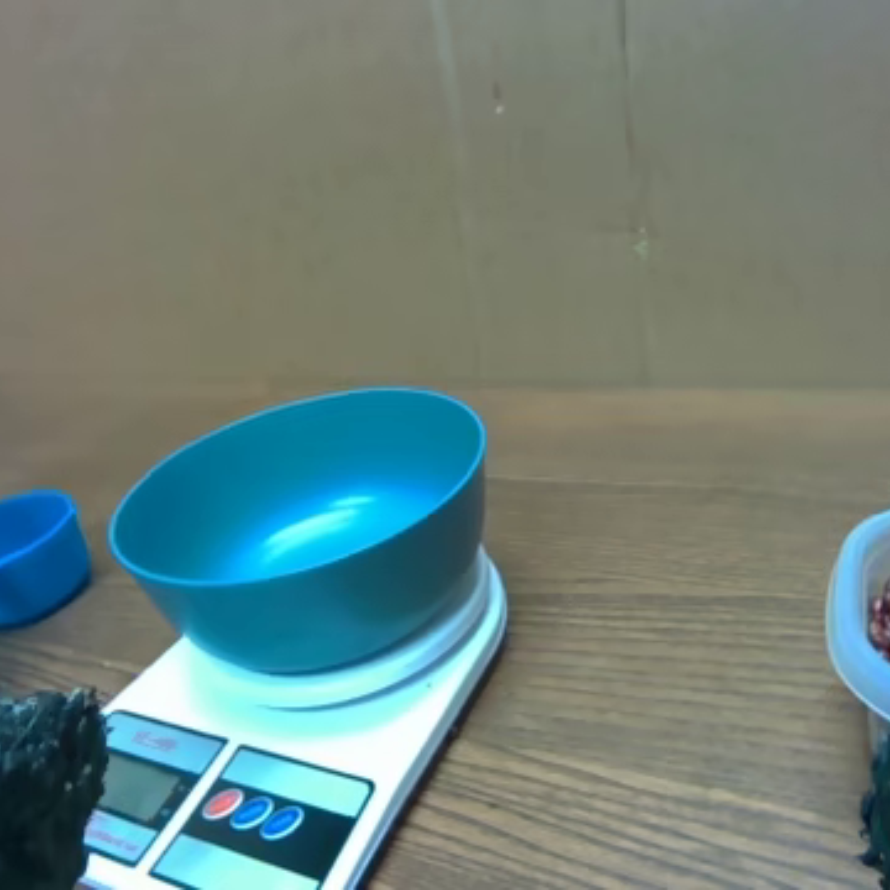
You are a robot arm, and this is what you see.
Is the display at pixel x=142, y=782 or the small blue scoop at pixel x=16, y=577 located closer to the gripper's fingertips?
The display.
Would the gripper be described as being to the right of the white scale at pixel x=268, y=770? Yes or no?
Yes.
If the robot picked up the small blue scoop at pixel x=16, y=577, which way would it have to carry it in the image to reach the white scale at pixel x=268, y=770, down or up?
Down.
